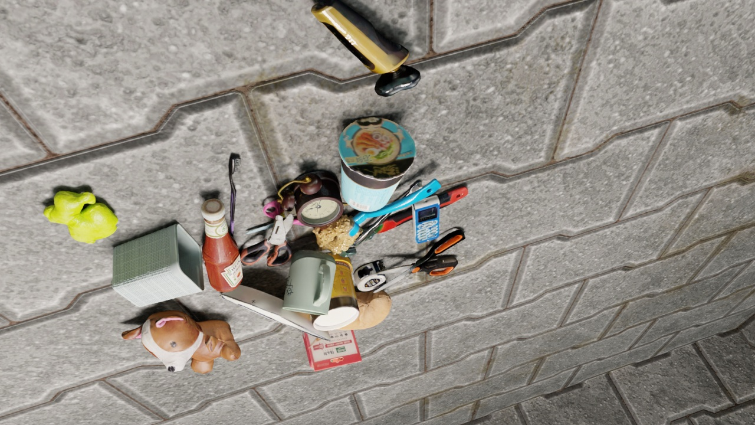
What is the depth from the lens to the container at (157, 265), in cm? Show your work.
Edge pixels: (112, 277), (202, 254)
Real span parallel to the image plane ≈ 14.6 cm
Span in pixels = sqrt((202 - 112)^2 + (277 - 254)^2) = 93 px
Focal length ≈ 540 px
Distance from the camera = focal length * real span / span in pixels = 540 * 14.6 / 93 = 84.8 cm
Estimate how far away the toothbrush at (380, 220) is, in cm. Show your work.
Edge pixels: (354, 245), (422, 184)
Real span parallel to the image plane ≈ 16.6 cm
Span in pixels = sqrt((422 - 354)^2 + (245 - 184)^2) = 91 px
Distance from the camera = focal length * real span / span in pixels = 540 * 16.6 / 91 = 98.5 cm
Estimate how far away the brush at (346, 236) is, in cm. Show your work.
Edge pixels: (316, 239), (440, 188)
Real span parallel to the image plane ≈ 23.4 cm
Span in pixels = sqrt((440 - 316)^2 + (239 - 188)^2) = 134 px
Distance from the camera = focal length * real span / span in pixels = 540 * 23.4 / 134 = 94.3 cm
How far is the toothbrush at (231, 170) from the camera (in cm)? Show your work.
Edge pixels: (237, 153), (229, 233)
Real span parallel to the image plane ≈ 12.3 cm
Span in pixels = sqrt((237 - 229)^2 + (233 - 153)^2) = 80 px
Distance from the camera = focal length * real span / span in pixels = 540 * 12.3 / 80 = 83.0 cm
